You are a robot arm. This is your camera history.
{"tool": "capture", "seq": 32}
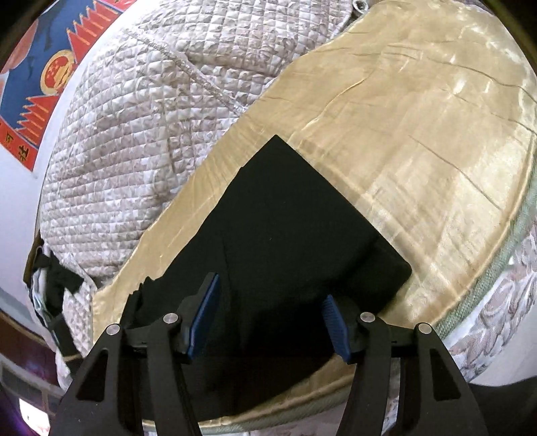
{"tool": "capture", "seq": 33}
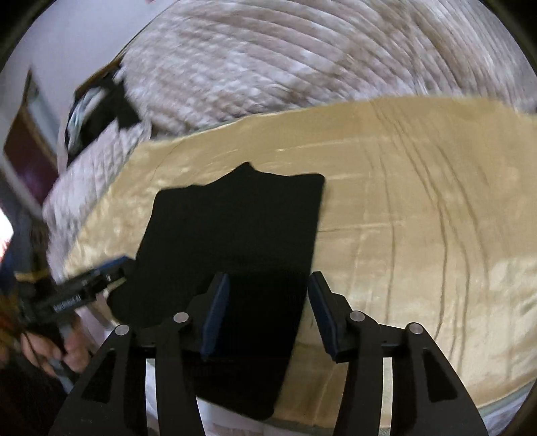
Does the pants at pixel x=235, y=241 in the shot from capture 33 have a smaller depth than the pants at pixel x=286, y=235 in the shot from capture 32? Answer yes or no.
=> No
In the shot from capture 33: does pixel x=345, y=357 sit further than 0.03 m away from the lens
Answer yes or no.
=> Yes
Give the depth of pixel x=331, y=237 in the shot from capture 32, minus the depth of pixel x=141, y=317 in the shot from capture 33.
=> -0.050 m
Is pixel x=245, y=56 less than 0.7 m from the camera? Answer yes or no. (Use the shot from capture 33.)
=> Yes
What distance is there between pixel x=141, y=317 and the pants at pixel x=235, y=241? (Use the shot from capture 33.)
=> 0.125 m
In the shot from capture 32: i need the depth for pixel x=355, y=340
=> 0.064 m
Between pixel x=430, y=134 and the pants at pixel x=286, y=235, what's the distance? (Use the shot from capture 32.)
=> 0.130 m
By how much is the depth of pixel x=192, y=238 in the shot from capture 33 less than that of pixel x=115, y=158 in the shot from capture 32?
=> 0.219 m
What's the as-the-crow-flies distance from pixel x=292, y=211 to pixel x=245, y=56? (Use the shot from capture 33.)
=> 0.441 m
